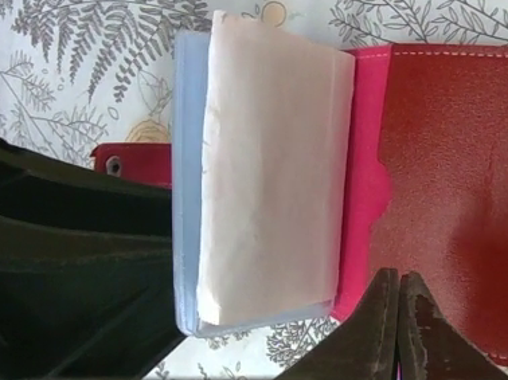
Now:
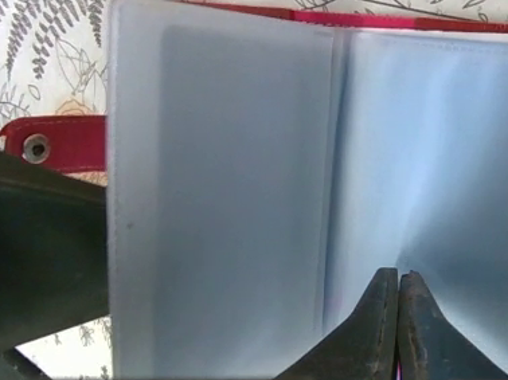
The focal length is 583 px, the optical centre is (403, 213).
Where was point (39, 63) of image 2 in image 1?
[120, 89]
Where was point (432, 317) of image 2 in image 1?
on the gripper
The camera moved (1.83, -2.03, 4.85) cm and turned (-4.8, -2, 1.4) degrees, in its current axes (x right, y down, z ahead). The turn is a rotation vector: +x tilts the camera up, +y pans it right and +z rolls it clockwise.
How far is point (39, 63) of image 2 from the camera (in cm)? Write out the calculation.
Same point in image 1: (120, 89)
Lens distortion: small
With the camera's turn undone = (120, 89) rotated by (4.8, 2, -1.4) degrees = (136, 46)
Parallax in x = 136 - 39 = 97 px
Pixels from centre = 136 - 403 = -267 px
Depth = (focal length * move right - pixels from centre * move ahead) / parallax = (583 * 1.83 - (-267) * 4.85) / 97 = (1066.89 - (-1294.95)) / 97 = 2361.84 / 97 = 24.3 cm
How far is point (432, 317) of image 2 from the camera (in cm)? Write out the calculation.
Same point in image 1: it moves with the camera, so can't triangulate
Estimated depth ≈ 10.6 cm
